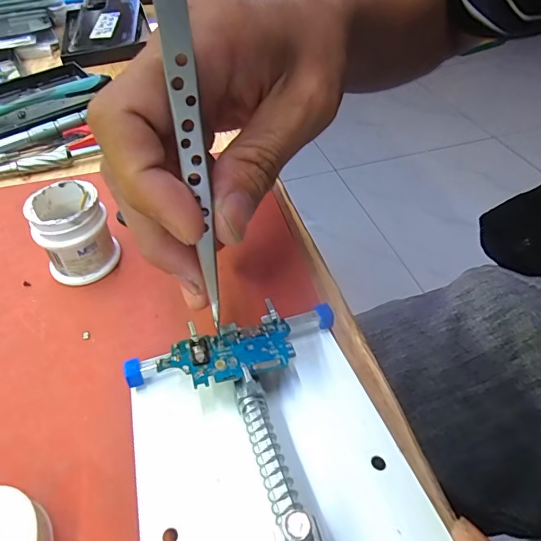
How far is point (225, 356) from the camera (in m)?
0.149
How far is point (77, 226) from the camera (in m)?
0.190
